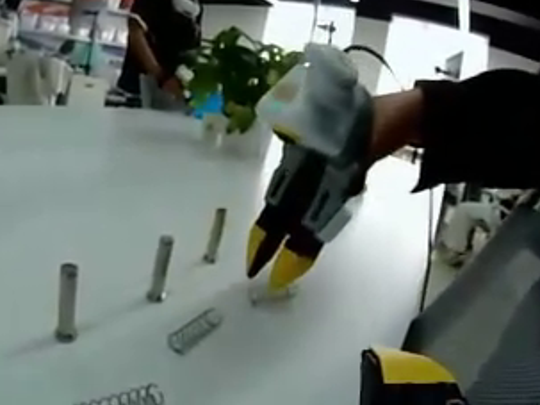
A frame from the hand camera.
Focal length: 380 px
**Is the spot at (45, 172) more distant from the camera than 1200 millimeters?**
no

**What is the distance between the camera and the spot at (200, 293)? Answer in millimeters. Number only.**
332

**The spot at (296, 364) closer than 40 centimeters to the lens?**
yes

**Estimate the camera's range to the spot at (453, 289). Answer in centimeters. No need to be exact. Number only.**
35

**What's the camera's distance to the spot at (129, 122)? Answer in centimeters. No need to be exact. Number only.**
113

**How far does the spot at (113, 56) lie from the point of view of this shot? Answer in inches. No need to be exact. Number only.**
147

